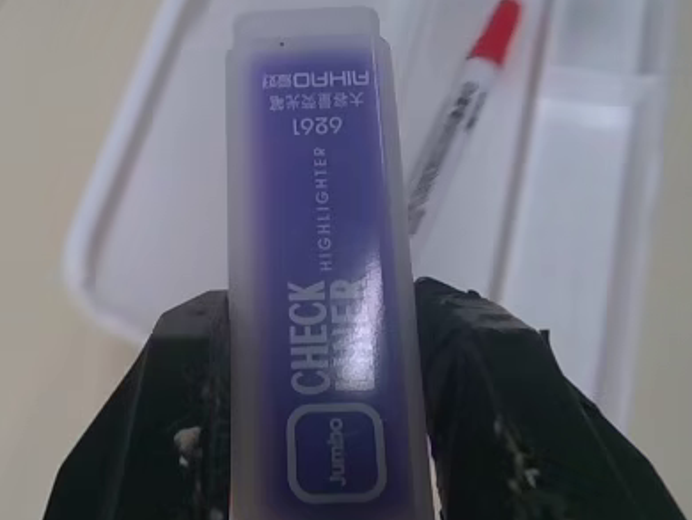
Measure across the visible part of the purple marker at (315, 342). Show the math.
Physical size ≈ 2.4 cm
Opposite edges: (234, 344), (416, 340)
Size in pixels = √((416 − 234)² + (344 − 340)²) = 182 px
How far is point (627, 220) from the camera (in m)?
0.229
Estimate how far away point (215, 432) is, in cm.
7.4
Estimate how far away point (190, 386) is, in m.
0.076
